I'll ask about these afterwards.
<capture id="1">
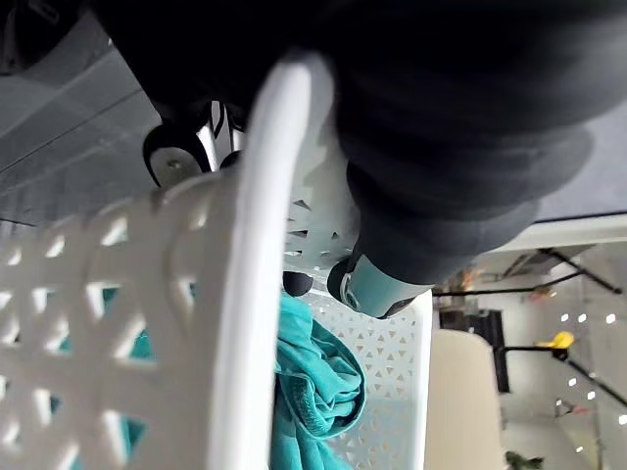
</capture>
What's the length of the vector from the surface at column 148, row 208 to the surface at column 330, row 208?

approx 5.0 cm

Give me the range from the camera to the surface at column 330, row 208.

9.4 cm or so.

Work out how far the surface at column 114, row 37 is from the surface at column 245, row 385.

Roughly 8.1 cm.

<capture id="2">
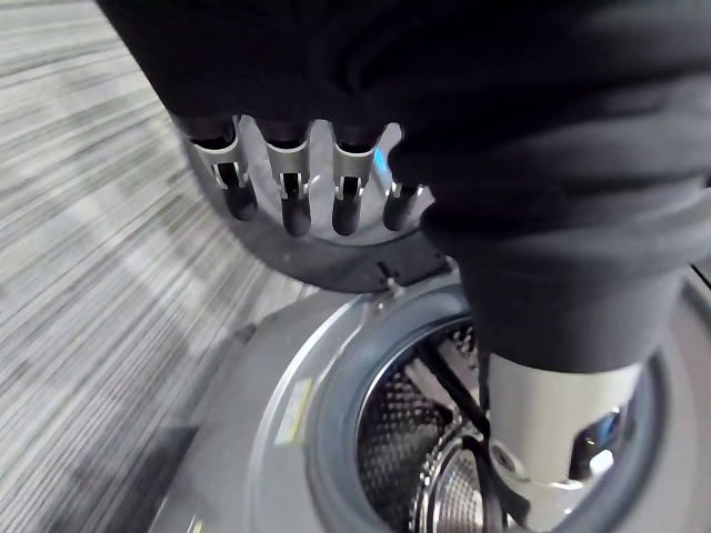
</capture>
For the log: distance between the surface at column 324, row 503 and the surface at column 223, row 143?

roughly 34.6 cm

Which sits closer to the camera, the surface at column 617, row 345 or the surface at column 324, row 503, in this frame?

The nearer one is the surface at column 617, row 345.

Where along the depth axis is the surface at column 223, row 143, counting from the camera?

It's about 12.1 cm away.

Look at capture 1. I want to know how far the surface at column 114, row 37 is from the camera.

Its depth is about 6.8 cm.

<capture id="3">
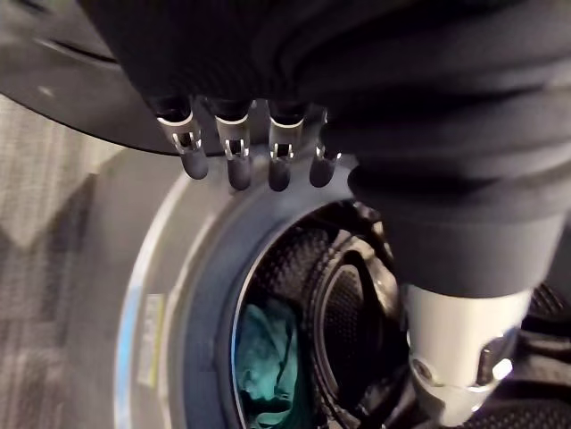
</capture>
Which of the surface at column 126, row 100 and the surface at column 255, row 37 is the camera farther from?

The more distant is the surface at column 126, row 100.

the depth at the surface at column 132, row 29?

It's roughly 6.4 cm from the lens.

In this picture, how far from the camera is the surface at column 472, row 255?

Roughly 6.5 cm.

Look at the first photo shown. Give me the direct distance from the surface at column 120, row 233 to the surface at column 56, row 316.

About 2.8 cm, straight-line.

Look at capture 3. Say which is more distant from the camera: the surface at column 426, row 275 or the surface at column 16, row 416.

Looks like the surface at column 16, row 416.

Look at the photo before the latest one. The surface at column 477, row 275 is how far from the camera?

Somewhere near 7.9 cm.

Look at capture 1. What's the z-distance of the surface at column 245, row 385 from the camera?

I'd estimate 5.0 cm.

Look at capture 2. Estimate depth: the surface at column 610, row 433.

The camera is 9.5 cm from the surface at column 610, row 433.

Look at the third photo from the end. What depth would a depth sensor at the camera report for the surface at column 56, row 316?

That's 7.4 cm.

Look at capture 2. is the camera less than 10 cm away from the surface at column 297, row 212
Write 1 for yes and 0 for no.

0

